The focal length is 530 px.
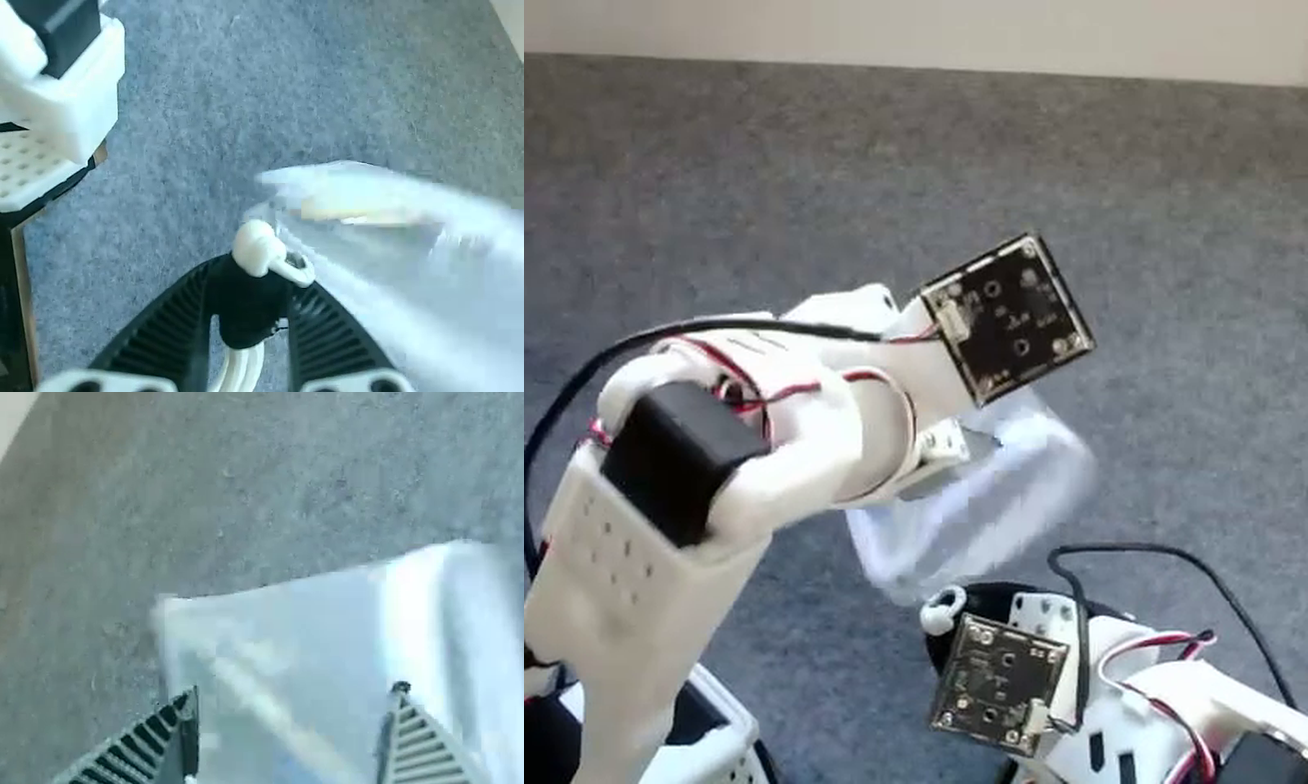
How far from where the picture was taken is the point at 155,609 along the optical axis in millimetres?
380

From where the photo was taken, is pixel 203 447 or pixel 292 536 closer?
pixel 292 536

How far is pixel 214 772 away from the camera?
1.057 ft

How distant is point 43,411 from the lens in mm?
475

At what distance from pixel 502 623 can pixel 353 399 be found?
18.4cm

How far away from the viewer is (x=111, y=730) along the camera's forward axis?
1.177ft

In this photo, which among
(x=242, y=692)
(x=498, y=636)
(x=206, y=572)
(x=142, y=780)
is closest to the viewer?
(x=142, y=780)

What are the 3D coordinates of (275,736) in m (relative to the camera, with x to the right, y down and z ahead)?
(0.008, 0.089, 0.316)

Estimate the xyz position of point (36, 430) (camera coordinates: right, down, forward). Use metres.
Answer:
(-0.200, -0.139, 0.470)

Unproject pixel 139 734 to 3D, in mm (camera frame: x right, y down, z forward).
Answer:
(-26, 31, 111)

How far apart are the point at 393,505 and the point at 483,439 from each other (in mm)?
66

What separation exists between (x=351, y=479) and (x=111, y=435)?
0.205m

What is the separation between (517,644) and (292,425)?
209mm

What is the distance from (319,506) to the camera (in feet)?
1.214

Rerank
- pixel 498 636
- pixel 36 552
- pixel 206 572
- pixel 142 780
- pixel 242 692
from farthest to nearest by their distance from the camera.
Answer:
pixel 36 552 → pixel 206 572 → pixel 242 692 → pixel 498 636 → pixel 142 780

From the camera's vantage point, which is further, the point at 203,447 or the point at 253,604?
the point at 203,447

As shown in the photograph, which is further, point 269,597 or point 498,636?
point 269,597

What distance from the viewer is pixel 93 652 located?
38.3 cm

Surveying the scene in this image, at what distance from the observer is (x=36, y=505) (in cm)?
44.3

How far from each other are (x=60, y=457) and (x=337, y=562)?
260 mm

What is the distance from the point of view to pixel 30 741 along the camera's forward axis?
0.373 metres

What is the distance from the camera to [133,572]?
39.5 cm

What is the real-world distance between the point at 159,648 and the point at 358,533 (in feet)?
0.508
